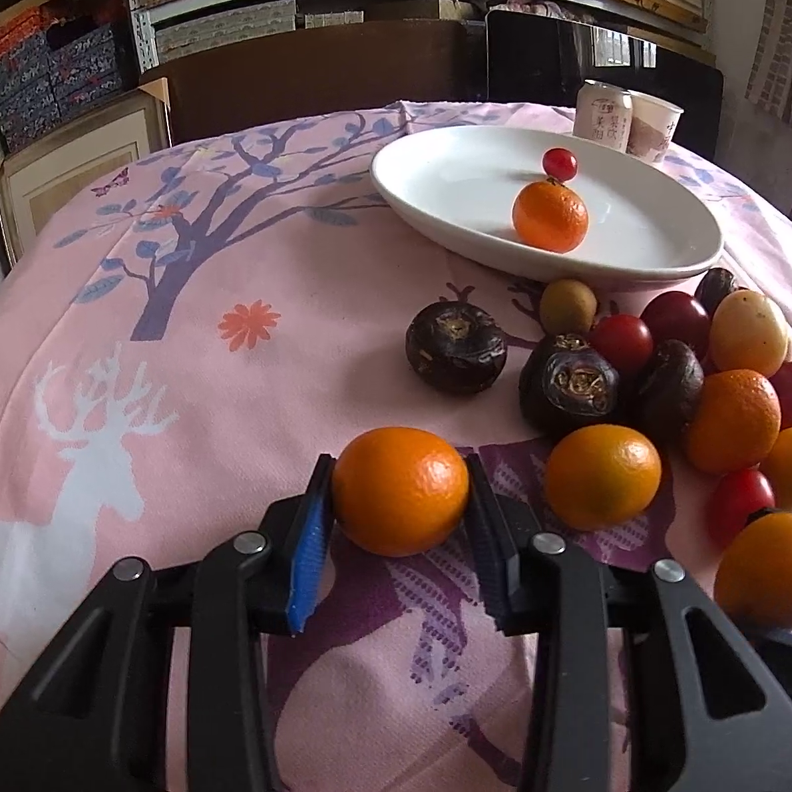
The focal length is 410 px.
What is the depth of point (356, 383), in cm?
17.0
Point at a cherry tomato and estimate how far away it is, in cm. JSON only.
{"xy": [623, 340], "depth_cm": 15.2}
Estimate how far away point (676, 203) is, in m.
0.25
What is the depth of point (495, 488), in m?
0.14
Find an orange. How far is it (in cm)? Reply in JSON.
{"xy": [401, 484], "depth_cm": 9.5}
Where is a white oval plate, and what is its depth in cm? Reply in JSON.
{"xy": [453, 181], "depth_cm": 29.5}
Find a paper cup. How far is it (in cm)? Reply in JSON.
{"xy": [656, 118], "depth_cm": 32.1}
